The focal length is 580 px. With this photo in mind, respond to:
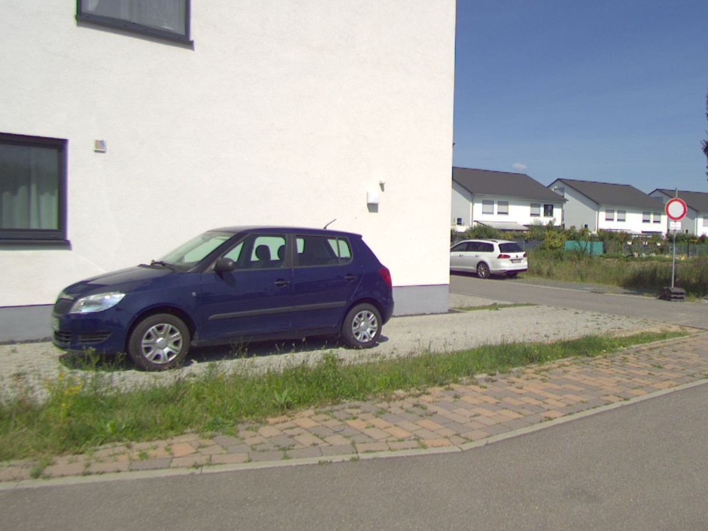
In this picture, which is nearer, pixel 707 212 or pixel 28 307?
pixel 28 307

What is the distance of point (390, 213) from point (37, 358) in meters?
6.03

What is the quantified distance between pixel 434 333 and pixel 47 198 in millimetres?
5460

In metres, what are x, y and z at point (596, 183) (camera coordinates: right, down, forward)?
(32.18, -10.50, 73.36)

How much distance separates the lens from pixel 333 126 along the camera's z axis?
9.81 m

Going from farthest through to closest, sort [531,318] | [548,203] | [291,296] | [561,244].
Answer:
[548,203], [561,244], [531,318], [291,296]

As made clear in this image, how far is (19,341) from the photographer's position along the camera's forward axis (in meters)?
7.47

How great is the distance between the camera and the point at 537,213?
6236 cm

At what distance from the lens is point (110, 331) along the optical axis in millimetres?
5857

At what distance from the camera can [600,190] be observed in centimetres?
7043

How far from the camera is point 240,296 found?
6417 mm

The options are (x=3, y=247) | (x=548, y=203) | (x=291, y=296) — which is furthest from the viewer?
(x=548, y=203)

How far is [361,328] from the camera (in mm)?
7313

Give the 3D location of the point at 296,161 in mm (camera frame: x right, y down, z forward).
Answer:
(-920, -1640, 9496)

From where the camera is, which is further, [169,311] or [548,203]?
[548,203]

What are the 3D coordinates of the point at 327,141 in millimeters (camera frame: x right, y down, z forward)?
(-439, -2011, 9761)

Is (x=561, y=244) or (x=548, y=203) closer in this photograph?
(x=561, y=244)

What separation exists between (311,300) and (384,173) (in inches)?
166

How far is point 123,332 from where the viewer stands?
587 centimetres

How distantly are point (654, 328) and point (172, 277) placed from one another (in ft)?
25.8

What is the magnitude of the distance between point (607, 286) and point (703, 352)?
36.7 ft

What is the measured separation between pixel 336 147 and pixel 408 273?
265cm

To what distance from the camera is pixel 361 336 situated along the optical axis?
7299 millimetres
